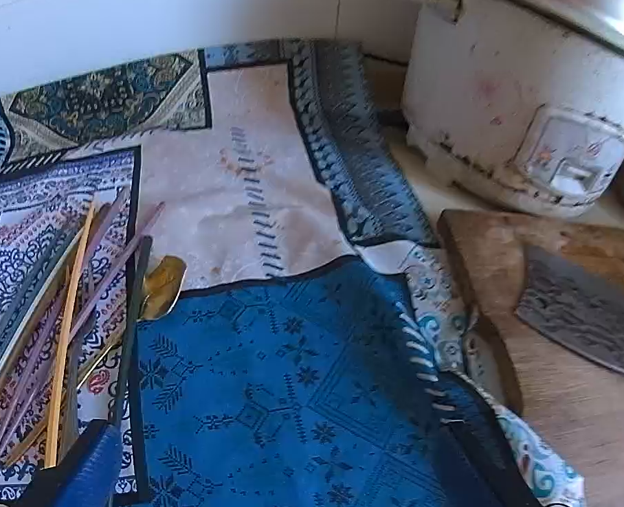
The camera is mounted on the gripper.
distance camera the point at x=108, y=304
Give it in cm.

approximately 26.7 cm

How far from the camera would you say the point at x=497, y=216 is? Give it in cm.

approximately 34.6 cm

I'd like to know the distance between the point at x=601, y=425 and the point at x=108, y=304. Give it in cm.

approximately 34.8 cm

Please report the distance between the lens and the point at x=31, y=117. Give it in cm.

approximately 39.3 cm

